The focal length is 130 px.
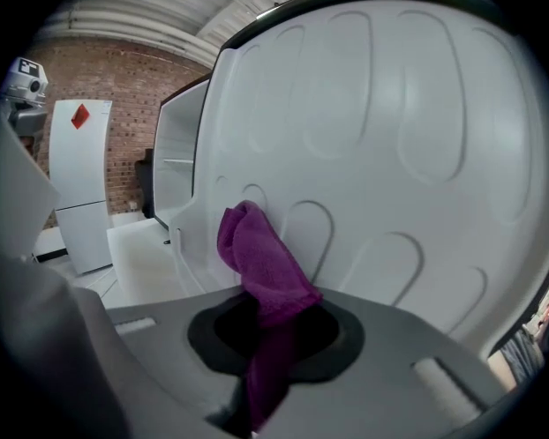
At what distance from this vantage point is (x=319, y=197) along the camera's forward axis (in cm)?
8.4

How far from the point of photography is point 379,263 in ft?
0.21

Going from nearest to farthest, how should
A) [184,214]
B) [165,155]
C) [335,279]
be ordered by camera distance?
1. [335,279]
2. [184,214]
3. [165,155]

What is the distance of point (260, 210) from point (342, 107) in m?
0.09

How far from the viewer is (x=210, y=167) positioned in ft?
0.53

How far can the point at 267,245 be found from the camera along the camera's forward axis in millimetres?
97

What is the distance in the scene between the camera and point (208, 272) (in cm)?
20.4

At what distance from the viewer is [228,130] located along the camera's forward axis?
0.13 metres

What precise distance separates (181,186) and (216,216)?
45.8 centimetres

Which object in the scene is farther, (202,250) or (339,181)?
(202,250)

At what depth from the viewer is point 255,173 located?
116mm

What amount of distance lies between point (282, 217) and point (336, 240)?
0.04 m

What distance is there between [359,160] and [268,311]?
0.353 ft

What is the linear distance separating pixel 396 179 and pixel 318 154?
0.05 metres

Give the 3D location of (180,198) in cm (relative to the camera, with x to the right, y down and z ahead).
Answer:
(-39.7, -8.7, 49.6)

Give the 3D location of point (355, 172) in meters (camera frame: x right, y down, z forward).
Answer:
(0.047, -0.027, 0.067)

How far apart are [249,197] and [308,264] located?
8.1 centimetres

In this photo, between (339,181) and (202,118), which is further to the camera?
(202,118)

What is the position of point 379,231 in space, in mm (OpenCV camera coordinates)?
(60, 7, 63)

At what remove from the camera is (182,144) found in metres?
0.41

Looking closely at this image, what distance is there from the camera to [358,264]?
0.07 meters

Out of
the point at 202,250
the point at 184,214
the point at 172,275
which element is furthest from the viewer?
the point at 172,275
